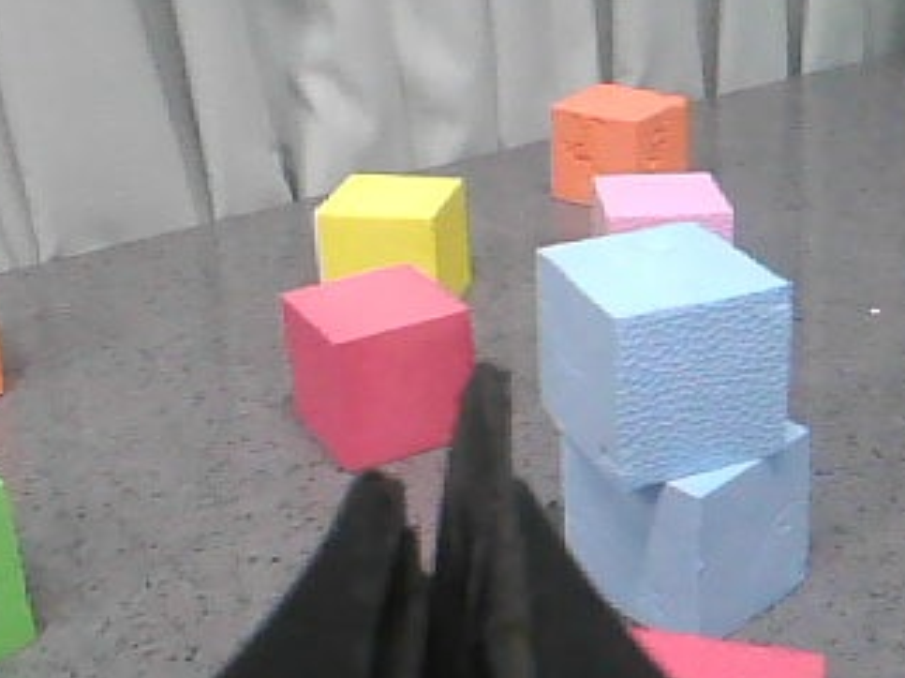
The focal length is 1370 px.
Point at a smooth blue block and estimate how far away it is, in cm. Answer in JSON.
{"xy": [661, 322], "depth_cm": 40.9}
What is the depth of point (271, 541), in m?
0.520
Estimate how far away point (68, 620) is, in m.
0.480
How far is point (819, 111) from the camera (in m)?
1.001
